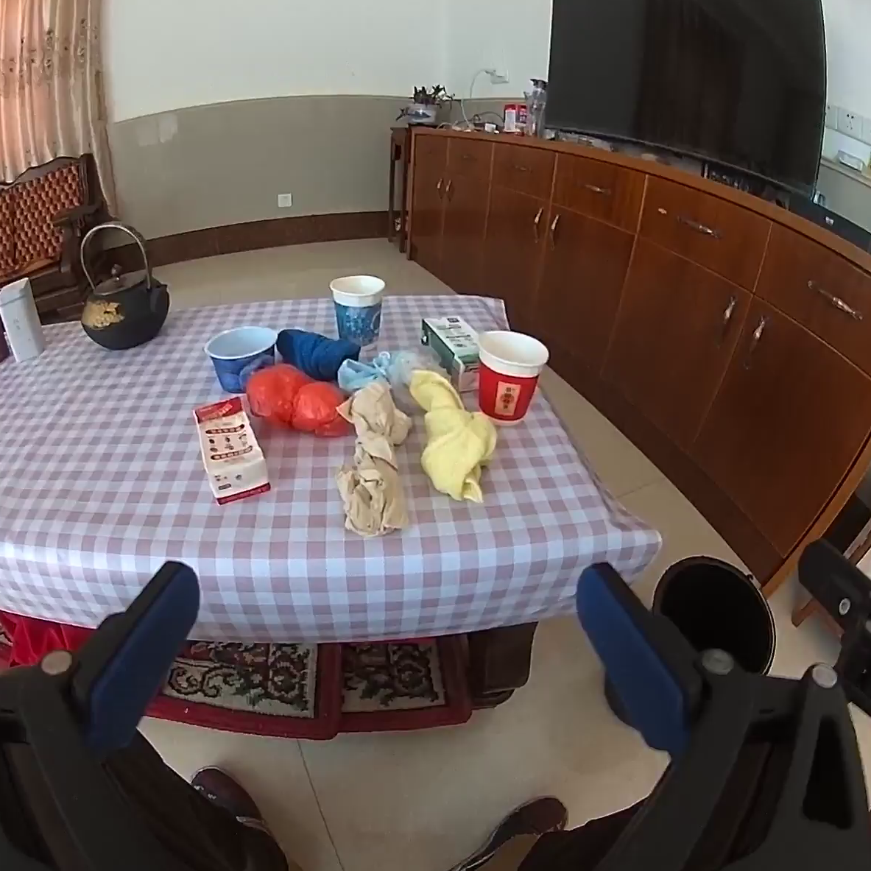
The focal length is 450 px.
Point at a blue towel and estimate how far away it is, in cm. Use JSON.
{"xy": [316, 355], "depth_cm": 49.3}
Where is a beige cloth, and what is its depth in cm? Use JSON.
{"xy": [369, 487], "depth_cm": 34.3}
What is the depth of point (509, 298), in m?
1.588
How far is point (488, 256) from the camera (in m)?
1.652
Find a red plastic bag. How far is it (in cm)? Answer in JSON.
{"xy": [283, 395], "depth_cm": 41.5}
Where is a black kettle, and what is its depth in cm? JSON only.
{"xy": [124, 314], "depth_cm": 54.9}
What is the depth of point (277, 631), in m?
0.359
